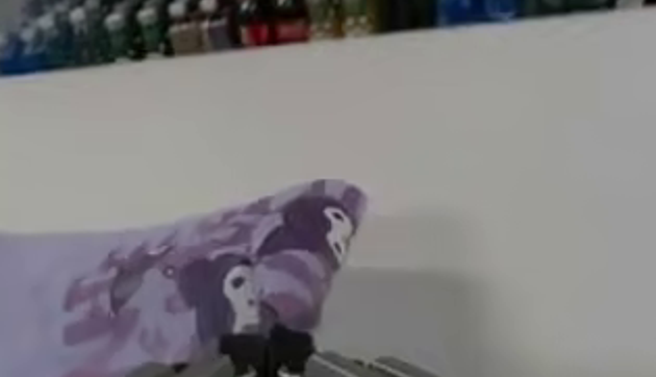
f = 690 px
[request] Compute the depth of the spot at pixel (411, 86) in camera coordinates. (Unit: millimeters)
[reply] 460 mm
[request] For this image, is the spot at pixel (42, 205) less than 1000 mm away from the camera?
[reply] yes
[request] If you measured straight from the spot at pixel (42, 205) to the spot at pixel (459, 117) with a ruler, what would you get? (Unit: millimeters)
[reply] 259 mm
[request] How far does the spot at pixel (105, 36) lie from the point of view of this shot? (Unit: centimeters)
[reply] 146.9 cm
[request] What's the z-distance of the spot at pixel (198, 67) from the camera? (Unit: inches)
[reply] 21.7 in
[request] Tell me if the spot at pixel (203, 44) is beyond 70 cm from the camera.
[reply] yes
